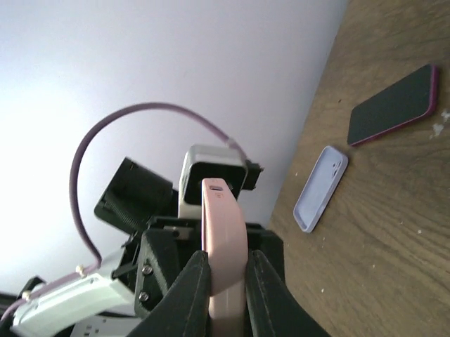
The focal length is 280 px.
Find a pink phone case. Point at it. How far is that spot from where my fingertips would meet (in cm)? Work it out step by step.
Where the fingertips would meet: at (228, 267), depth ≈ 9.5 cm
Pink phone case: at (223, 229), depth ≈ 8.3 cm
Ahead = object depth − fingertip depth = 8.3 − 9.5 = -1.2 cm
Right of the fingertips ≈ -0.1 cm
Down from the fingertips ≈ -1.6 cm
Distance = √(ahead² + right² + down²) = √((-1.2)² + (-0.1)² + (-1.6)²) = 2.0 cm
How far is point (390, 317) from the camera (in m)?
0.293
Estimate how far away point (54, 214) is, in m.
0.680
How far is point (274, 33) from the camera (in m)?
0.656
